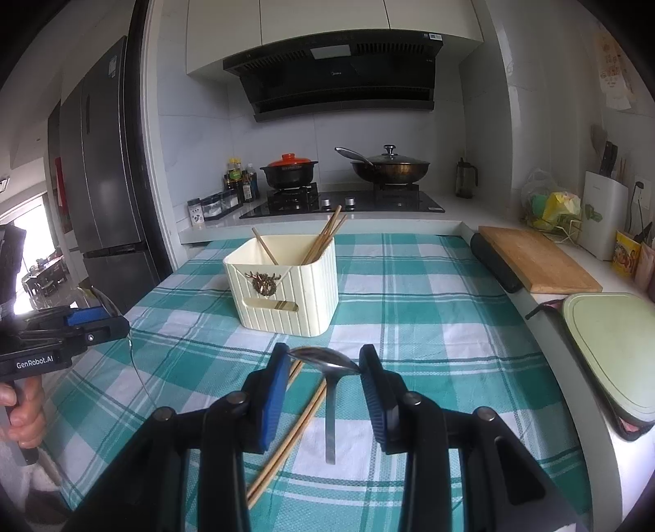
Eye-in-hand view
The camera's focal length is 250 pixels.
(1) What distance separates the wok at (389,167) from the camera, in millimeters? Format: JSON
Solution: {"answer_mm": 806}
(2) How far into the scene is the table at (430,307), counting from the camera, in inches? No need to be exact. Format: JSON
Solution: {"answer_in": 17}
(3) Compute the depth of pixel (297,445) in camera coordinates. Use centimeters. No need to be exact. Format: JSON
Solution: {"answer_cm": 23}
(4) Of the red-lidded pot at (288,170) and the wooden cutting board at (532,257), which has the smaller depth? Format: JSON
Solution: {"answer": "wooden cutting board"}
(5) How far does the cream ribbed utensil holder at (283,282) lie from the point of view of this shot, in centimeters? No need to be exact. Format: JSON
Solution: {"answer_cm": 35}
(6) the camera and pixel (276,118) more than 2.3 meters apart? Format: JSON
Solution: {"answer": false}
